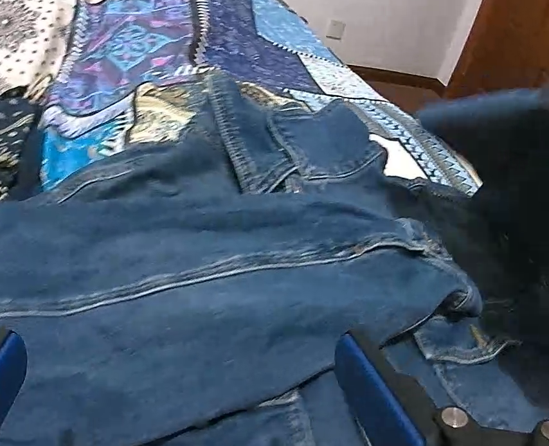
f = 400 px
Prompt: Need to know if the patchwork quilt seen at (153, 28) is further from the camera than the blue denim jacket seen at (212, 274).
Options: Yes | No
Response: Yes

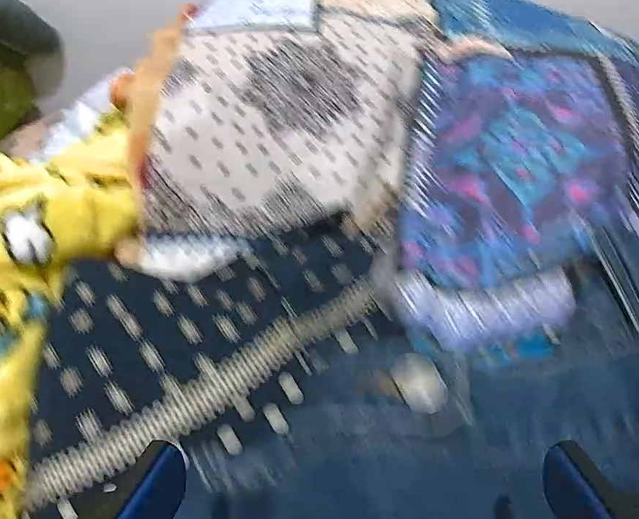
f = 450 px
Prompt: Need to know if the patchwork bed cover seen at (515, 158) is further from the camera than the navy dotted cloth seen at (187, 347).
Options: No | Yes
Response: Yes

